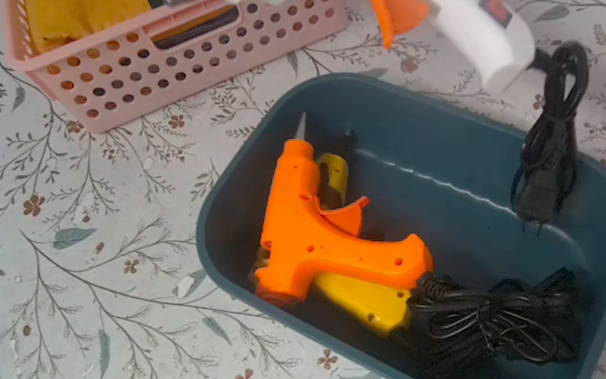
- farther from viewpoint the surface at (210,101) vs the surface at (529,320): The surface at (210,101)
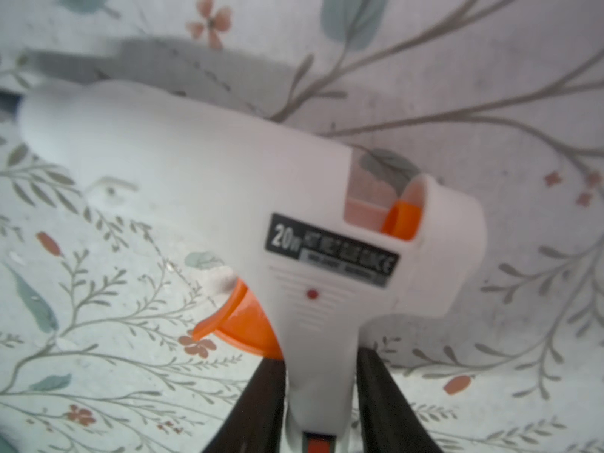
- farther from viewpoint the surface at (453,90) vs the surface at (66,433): The surface at (66,433)
